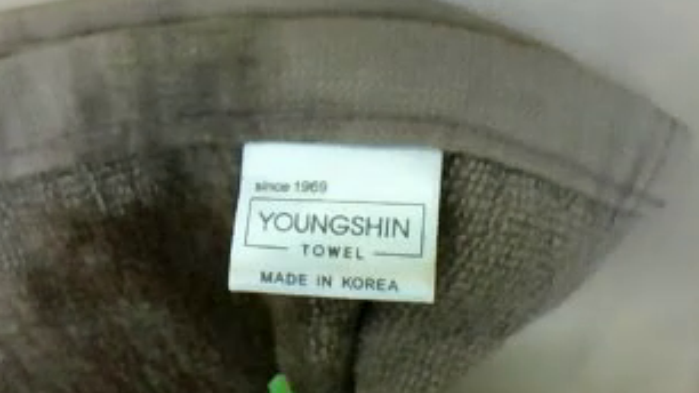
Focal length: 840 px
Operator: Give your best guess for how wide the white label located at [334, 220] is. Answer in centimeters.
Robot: roughly 3.1cm
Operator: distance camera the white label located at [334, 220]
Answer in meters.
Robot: roughly 0.129m
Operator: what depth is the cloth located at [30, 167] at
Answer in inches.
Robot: roughly 5.3in
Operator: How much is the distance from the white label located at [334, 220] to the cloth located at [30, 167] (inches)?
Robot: roughly 2.0in
